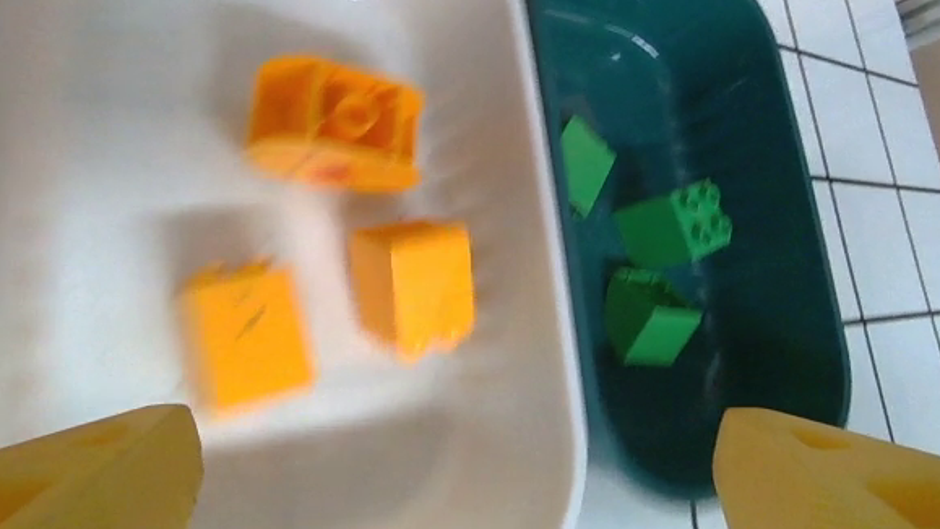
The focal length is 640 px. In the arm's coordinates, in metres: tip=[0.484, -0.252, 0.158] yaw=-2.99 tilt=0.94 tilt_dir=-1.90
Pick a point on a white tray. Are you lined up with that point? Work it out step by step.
White tray: at (80, 25)
Where the gripper would land, going straight down: (219, 433)
Offset right in the image ≈ -0.062 m
Offset up in the image ≈ 0.128 m
Image right, in the arm's axes = (cos(yaw), sin(yaw)) = (cos(-2.99), sin(-2.99)) = (-0.989, -0.151)
Image up, in the arm's axes = (-sin(yaw), cos(yaw)) = (0.151, -0.989)
Move = offset right × image right + offset up × image up = -0.062 × (-0.989, -0.151) + 0.128 × (0.151, -0.989) = (0.081, -0.117) m
Goal = tip + move = (0.484, -0.252) + (0.081, -0.117) = (0.565, -0.369) m
Distance to move = √(0.081² + (-0.117)²) = 0.142 m
Lined up (within 0.02 m)? 0.142 ≥ 0.02, so no
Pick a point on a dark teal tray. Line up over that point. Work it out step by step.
Dark teal tray: at (744, 122)
Where the gripper would land, going straight down: (219, 433)
Offset right in the image ≈ 0.240 m
Offset up in the image ≈ 0.155 m
Image right, in the arm's axes = (cos(yaw), sin(yaw)) = (cos(-2.99), sin(-2.99)) = (-0.989, -0.151)
Image up, in the arm's axes = (-sin(yaw), cos(yaw)) = (0.151, -0.989)
Move = offset right × image right + offset up × image up = 0.240 × (-0.989, -0.151) + 0.155 × (0.151, -0.989) = (-0.214, -0.190) m
Goal = tip + move = (0.484, -0.252) + (-0.214, -0.190) = (0.270, -0.442) m
Distance to move = √((-0.214)² + (-0.190)²) = 0.286 m
Lined up already (within 0.02 m)? 0.286 ≥ 0.02, so no
